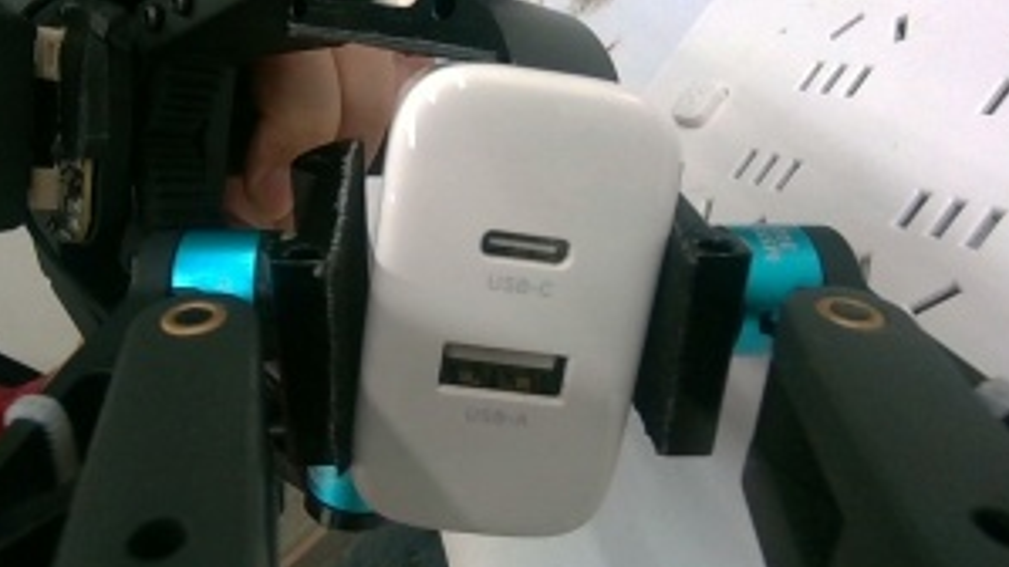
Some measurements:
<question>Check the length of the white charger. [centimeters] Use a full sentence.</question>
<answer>The longest measurement of the white charger is around 5.7 cm.</answer>
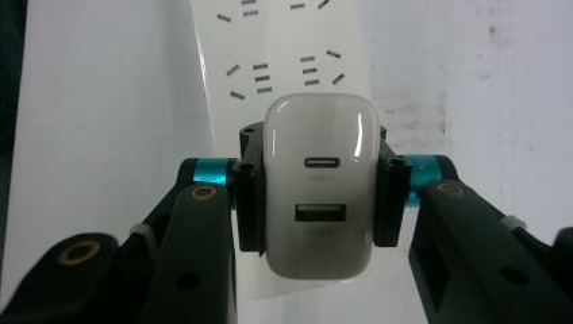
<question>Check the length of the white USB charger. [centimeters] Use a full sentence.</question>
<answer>The longest measurement of the white USB charger is around 5.8 cm.</answer>
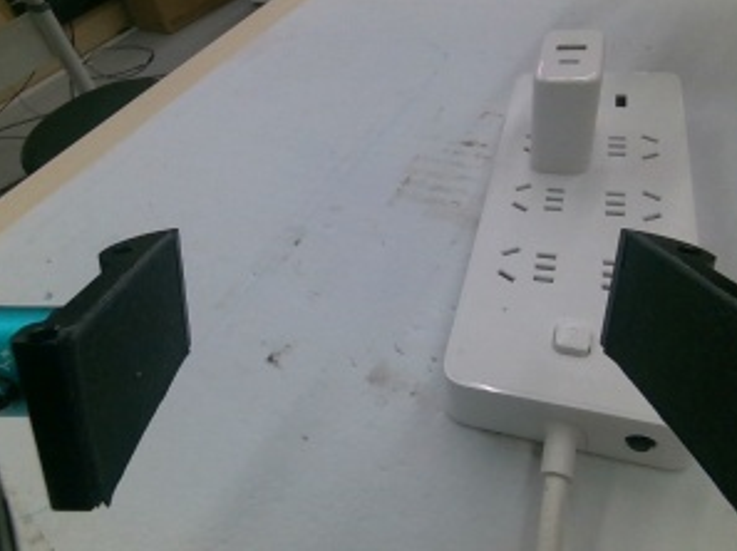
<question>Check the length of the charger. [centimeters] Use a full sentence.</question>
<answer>The longest measurement of the charger is around 6.4 cm.</answer>
